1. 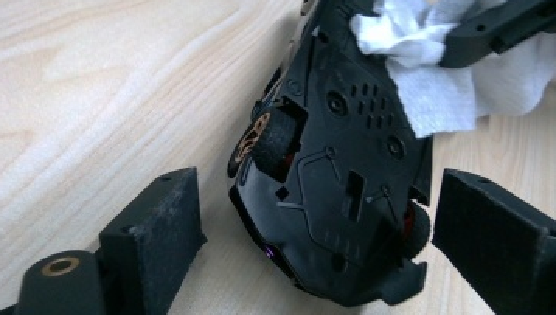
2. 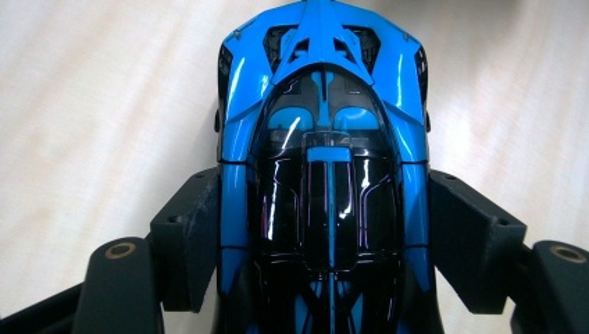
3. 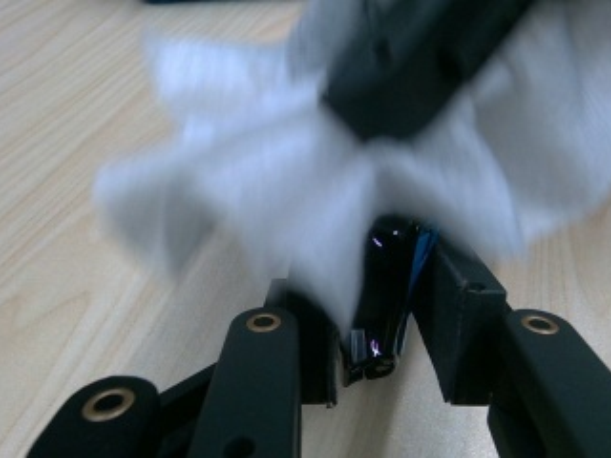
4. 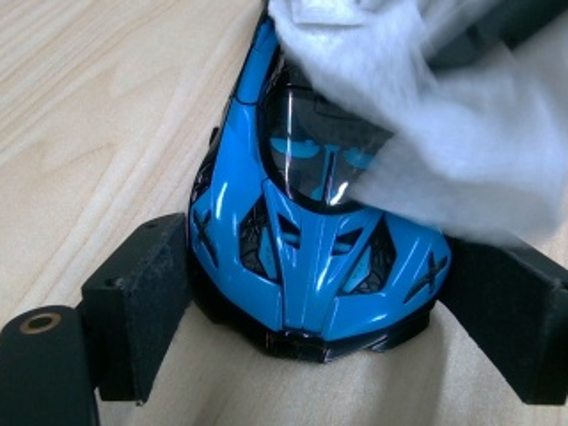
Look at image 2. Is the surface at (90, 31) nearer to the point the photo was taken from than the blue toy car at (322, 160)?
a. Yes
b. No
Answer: b.
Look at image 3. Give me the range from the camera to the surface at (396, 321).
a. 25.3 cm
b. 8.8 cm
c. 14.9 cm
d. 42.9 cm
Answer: b.
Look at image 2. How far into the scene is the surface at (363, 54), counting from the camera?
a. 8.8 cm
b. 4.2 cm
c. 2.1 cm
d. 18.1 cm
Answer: a.
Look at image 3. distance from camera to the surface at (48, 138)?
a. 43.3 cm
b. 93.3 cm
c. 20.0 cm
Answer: c.
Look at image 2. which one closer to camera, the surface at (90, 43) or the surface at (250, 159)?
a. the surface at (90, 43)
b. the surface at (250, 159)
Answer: b.
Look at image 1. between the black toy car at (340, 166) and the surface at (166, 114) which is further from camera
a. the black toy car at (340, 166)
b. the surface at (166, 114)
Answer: b.
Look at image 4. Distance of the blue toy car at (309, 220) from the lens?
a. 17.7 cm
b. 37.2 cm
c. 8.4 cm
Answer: c.
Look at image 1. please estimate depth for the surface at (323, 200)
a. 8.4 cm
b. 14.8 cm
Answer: a.
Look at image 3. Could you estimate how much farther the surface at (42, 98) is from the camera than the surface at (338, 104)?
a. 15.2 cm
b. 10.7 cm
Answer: a.
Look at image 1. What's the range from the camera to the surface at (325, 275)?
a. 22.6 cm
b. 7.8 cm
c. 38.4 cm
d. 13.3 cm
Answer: b.
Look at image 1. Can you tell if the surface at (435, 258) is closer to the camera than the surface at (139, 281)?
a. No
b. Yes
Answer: a.
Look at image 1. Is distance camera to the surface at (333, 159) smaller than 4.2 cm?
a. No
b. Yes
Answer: a.
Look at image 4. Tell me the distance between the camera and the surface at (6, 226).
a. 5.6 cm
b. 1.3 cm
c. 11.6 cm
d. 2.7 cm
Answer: c.
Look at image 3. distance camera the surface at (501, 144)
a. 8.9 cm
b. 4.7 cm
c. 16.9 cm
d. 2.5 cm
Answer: a.
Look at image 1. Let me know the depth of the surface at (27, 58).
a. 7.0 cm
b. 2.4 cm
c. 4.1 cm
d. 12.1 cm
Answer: d.
